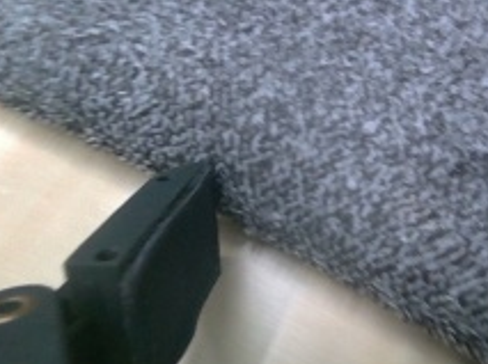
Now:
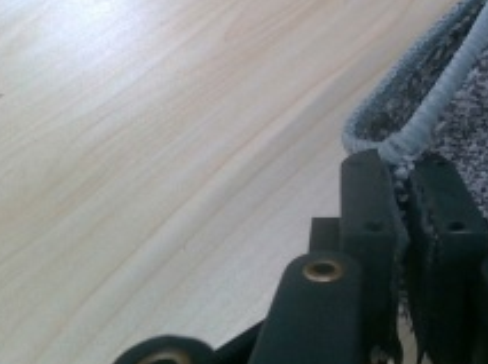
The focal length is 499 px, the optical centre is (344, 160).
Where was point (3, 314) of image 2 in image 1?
out of view
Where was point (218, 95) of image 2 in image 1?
out of view
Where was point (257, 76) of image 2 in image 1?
out of view
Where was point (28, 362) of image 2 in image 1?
out of view
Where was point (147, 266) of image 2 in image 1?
out of view
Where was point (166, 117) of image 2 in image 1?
out of view
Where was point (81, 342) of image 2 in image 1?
out of view
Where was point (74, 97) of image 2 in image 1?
out of view
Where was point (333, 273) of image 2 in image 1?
on the gripper
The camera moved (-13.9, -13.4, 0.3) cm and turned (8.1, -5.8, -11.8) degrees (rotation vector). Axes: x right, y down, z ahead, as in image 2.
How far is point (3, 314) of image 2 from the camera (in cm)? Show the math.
Match in image 1: out of view, so can't triangulate
Depth by eye ≈ 16.0 cm
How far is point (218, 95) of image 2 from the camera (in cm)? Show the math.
Match in image 1: out of view, so can't triangulate
Depth by eye ≈ 21.5 cm
